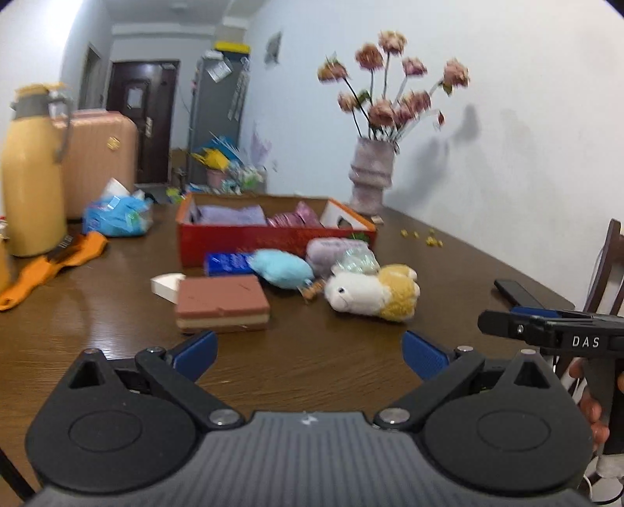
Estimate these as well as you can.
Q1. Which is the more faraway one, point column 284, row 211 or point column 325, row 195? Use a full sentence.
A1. Comparing how far point column 284, row 211 and point column 325, row 195 are from the camera, the farther is point column 325, row 195.

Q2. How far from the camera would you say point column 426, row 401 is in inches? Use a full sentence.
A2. From where the picture was taken, point column 426, row 401 is about 2.5 in away.

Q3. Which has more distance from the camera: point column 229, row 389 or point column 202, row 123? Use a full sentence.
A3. Between point column 229, row 389 and point column 202, row 123, the one that lies farther from the camera is point column 202, row 123.

